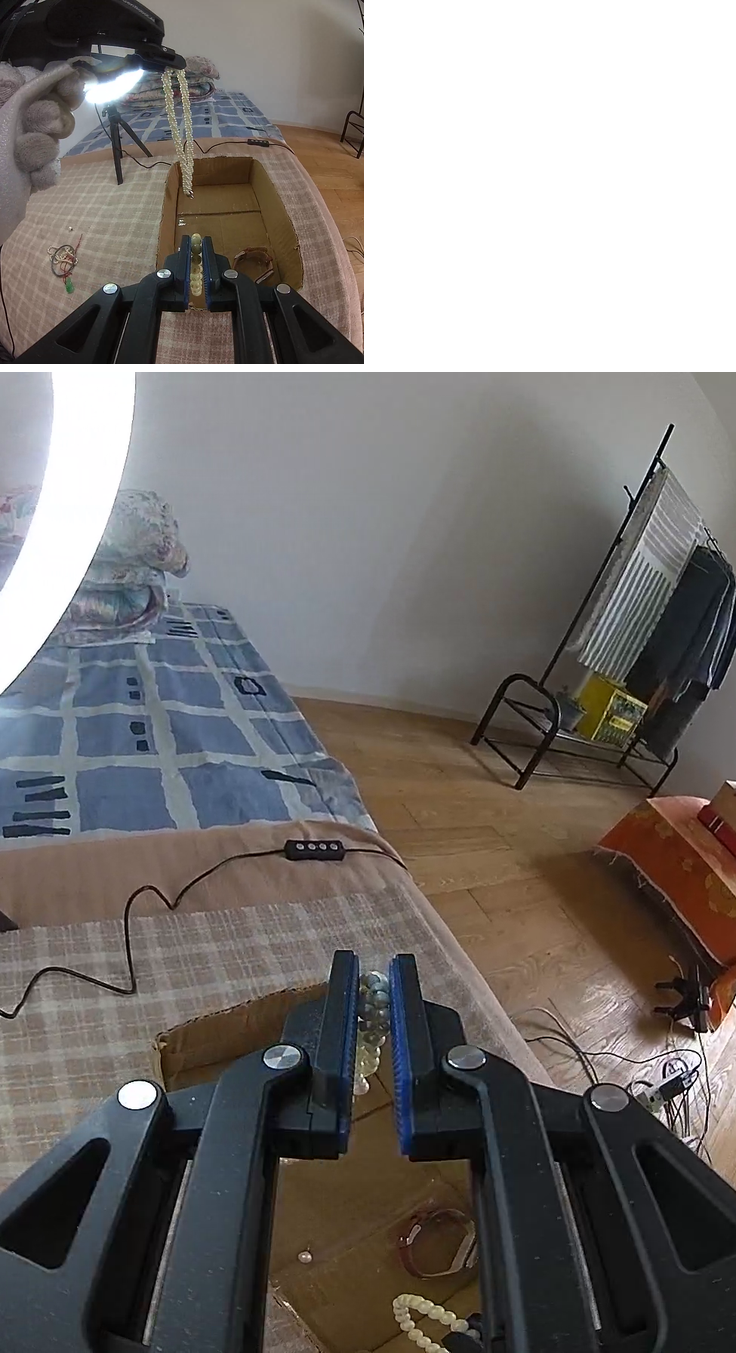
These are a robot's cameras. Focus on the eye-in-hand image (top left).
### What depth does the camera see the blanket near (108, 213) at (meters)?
0.344 meters

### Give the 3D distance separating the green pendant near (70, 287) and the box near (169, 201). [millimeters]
239 millimeters

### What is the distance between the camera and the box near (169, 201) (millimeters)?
278 millimeters

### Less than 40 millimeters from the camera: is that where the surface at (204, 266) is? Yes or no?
no

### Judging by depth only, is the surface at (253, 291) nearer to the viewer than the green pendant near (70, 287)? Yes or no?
yes

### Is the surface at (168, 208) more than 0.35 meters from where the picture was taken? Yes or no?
no

